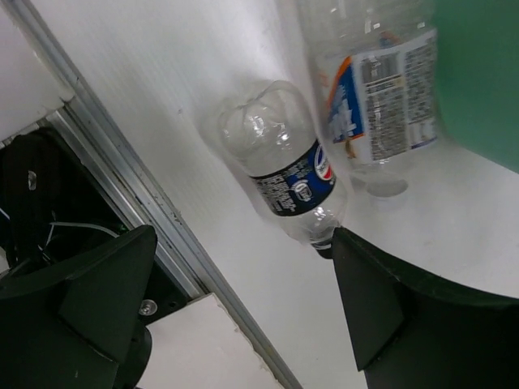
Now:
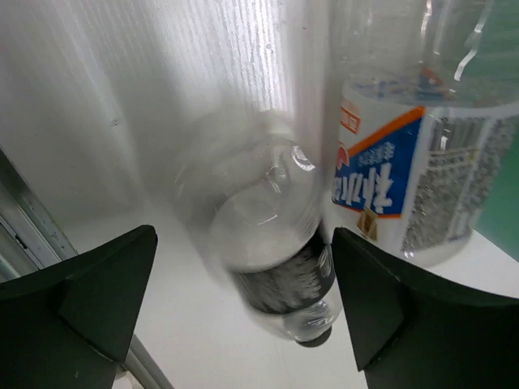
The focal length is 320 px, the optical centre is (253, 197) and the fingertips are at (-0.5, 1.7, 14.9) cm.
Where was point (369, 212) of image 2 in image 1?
[347, 138]
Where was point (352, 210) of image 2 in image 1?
[341, 142]
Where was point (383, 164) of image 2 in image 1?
[342, 100]
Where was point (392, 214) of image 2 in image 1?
[358, 134]
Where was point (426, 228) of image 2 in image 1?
[385, 140]
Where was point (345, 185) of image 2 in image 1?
[334, 126]
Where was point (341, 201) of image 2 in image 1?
[336, 139]
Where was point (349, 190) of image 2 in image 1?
[336, 129]
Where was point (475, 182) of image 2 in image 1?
[412, 99]
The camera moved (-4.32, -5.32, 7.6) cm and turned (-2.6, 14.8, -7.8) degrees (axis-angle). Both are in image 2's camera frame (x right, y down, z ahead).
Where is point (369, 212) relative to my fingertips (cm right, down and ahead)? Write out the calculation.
In image 1: (347, 138)
Lens distortion: small
Without the rotation = (347, 138) rotated by (2.6, -14.8, 7.8) degrees = (270, 133)
Parallax in x = 270 − 369 = -99 px
Pixels from centre = 270 − 253 = 17 px
Depth = (focal length × move right − pixels from centre × move ahead) / parallax = (320 × (-4.32) − 17 × 7.6) / (-99) = (-1382.4 − 129.2) / (-99) = -1511.6 / (-99) = 15.3 cm
Right of the camera = (x − centre x) × depth / focal length = (369 − 253) × 15.3 / 320 = 5.5 cm
Down from the camera = (y − centre y) × depth / focal length = (212 − 197) × 15.3 / 320 = 0.7 cm
From the fingertips = (right, down, depth) − fingertips = (5.5, 0.7, 15.3) − (-0.5, 1.7, 14.9) = (6.0, -1.0, 0.4) cm
Would closing now pinch that exact spot? no
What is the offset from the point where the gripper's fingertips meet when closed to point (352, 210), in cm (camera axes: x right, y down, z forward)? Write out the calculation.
In image 1: (341, 142)
Lens distortion: small
Without the rotation = (341, 142) rotated by (2.6, -14.8, 7.8) degrees = (264, 136)
Parallax in x = 264 − 352 = -88 px
Pixels from centre = 264 − 253 = 11 px
Depth = (focal length × move right − pixels from centre × move ahead) / parallax = (320 × (-4.32) − 11 × 7.6) / (-88) = (-1382.4 − 83.6) / (-88) = -1466 / (-88) = 16.7 cm
Right of the camera = (x − centre x) × depth / focal length = (352 − 253) × 16.7 / 320 = 5.2 cm
Down from the camera = (y − centre y) × depth / focal length = (210 − 197) × 16.7 / 320 = 0.7 cm
From the fingertips = (right, down, depth) − fingertips = (5.2, 0.7, 16.7) − (-0.5, 1.7, 14.9) = (5.7, -1.0, 1.8) cm
Would closing now pinch that exact spot? no
